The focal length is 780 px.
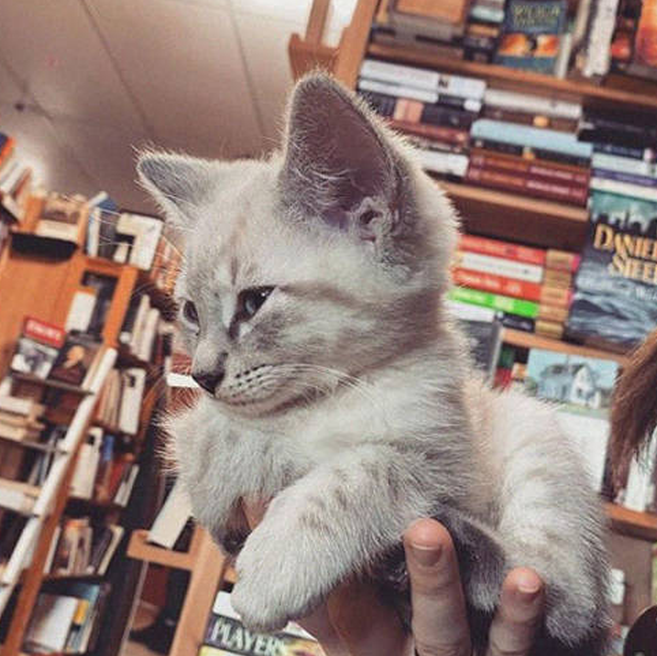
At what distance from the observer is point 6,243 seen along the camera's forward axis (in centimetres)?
412

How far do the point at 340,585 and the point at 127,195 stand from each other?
2.93 m

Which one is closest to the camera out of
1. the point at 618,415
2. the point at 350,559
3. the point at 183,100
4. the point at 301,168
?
the point at 350,559

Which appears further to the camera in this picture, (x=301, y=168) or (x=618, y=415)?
(x=618, y=415)

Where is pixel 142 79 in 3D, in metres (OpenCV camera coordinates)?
(-1.12, -1.50, 4.70)

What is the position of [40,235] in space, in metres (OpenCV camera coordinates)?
(-1.50, -0.48, 4.06)

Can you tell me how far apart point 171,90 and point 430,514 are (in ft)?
14.9

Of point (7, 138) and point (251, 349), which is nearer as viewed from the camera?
point (251, 349)

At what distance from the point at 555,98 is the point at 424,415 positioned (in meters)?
1.71

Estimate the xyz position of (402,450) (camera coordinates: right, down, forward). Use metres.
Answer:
(0.06, 0.10, 0.66)

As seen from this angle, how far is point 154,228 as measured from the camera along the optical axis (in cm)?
371

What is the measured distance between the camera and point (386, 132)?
0.71 metres

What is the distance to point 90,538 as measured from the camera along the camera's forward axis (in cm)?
431

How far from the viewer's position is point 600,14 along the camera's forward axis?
2.07 m

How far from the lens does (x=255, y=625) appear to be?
59 cm

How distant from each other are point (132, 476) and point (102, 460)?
361 millimetres

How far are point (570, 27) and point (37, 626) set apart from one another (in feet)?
11.5

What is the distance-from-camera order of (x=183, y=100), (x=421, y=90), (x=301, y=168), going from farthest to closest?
(x=183, y=100)
(x=421, y=90)
(x=301, y=168)

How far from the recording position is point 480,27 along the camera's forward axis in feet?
6.94

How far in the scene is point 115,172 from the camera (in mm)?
5364

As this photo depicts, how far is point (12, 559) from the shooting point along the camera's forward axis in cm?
324

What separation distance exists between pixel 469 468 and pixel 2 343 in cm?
374

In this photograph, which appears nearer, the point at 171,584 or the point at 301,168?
the point at 301,168
